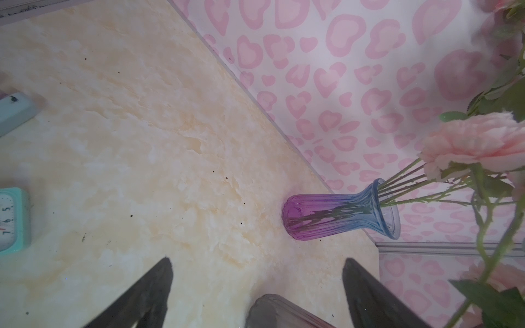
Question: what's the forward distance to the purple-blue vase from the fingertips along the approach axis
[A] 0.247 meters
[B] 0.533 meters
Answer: [A] 0.247 meters

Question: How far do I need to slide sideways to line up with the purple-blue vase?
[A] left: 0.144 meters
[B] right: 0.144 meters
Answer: [B] right: 0.144 meters

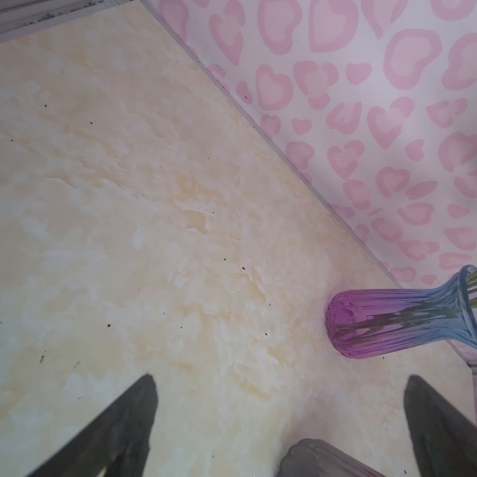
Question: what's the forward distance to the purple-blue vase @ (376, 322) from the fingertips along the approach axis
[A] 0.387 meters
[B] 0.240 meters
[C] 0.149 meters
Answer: [B] 0.240 meters

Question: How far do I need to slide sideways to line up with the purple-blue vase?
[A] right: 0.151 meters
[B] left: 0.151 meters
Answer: [A] right: 0.151 meters

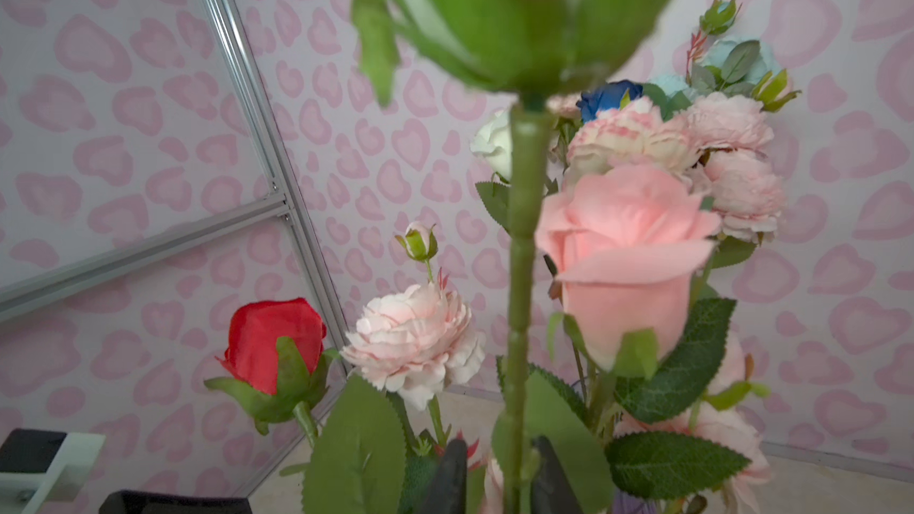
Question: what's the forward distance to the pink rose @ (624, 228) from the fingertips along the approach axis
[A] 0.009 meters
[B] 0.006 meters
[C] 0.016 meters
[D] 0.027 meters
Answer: [D] 0.027 meters

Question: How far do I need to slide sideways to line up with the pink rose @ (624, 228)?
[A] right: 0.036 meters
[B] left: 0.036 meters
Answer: [A] right: 0.036 meters

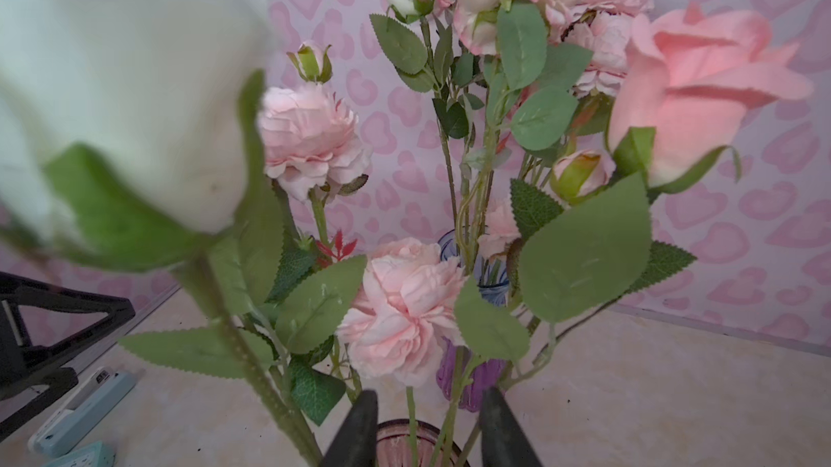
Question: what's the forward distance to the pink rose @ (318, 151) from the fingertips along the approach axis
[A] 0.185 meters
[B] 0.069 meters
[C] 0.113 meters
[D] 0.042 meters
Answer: [C] 0.113 meters

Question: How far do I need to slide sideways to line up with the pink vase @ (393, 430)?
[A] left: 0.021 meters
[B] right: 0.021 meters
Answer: [A] left: 0.021 meters

